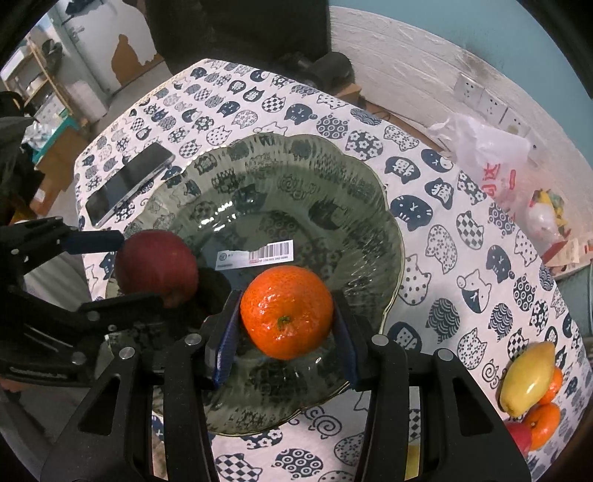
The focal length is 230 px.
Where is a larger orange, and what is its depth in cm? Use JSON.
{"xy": [287, 307], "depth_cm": 9.5}
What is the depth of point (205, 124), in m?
0.317
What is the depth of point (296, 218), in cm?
21.4
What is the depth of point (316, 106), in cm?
26.1
